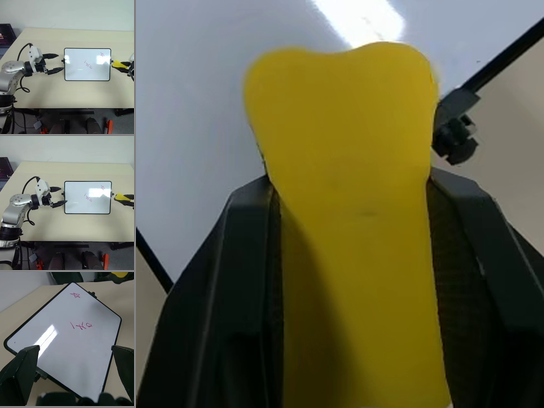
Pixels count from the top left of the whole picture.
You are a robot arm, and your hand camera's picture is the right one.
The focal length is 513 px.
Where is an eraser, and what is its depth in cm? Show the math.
Location: (351, 224)
Opposite edges: (338, 52), (362, 407)
Size in pixels = sqrt((362 - 338)^2 + (407 - 52)^2) = 356 px
Physical size: about 6.2 cm
Depth = focal length * physical size / size in pixels = 513 * 6.2 / 356 = 8.9 cm
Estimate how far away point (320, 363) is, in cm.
8.7
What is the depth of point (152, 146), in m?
0.210
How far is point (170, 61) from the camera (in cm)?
21.0
